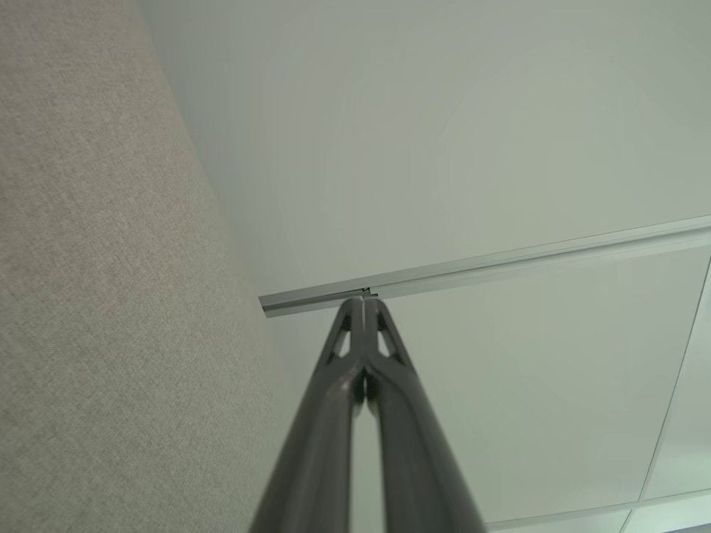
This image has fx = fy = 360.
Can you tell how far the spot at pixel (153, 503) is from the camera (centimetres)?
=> Close to 21.6cm.
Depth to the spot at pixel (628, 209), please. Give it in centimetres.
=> The camera is 65.3cm from the spot at pixel (628, 209).
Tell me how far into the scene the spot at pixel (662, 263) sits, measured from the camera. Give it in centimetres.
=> Estimated at 70.2cm.
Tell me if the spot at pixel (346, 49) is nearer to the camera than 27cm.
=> no
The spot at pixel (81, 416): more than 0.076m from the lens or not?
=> yes
